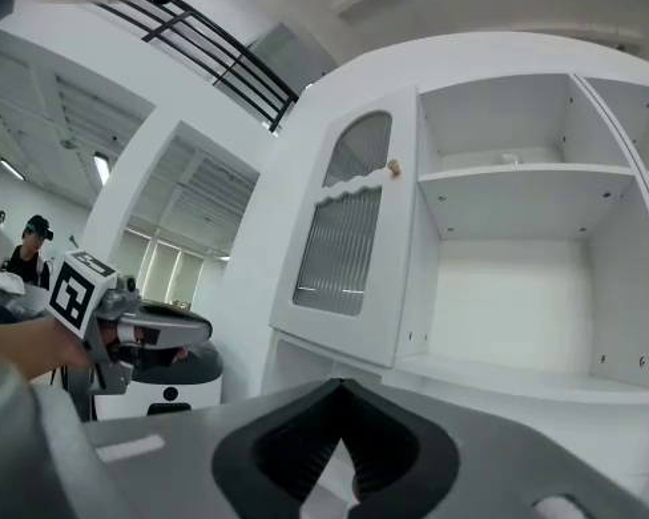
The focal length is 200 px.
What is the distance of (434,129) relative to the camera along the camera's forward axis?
1.604ft

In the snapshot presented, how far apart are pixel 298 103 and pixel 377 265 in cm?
224.8

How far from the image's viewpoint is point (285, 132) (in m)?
1.651

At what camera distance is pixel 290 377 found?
1.426 feet

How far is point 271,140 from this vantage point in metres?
1.680

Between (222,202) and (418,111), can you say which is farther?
(222,202)

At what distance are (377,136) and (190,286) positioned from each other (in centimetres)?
649.5

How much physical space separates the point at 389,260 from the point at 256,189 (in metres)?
1.520

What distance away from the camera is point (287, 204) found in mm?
1087

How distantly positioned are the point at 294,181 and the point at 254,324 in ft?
2.620

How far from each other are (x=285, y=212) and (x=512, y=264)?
99.5 centimetres

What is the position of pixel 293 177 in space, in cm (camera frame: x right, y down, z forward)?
(-18.6, -48.4, 117.0)

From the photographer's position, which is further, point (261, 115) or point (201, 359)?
point (261, 115)

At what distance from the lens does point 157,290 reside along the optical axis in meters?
4.448

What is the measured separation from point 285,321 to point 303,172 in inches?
36.86

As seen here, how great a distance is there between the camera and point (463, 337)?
37.2 centimetres

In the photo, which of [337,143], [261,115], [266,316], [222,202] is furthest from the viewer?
[222,202]

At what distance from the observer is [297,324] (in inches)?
14.93

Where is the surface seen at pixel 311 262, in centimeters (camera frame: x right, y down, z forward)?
(-2.6, 0.7, 42.1)

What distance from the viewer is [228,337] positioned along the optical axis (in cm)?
106.2

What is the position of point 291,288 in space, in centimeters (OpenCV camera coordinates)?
(-7.1, 6.1, 42.9)

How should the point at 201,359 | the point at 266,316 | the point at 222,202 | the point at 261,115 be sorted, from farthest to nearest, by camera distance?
the point at 222,202, the point at 261,115, the point at 266,316, the point at 201,359
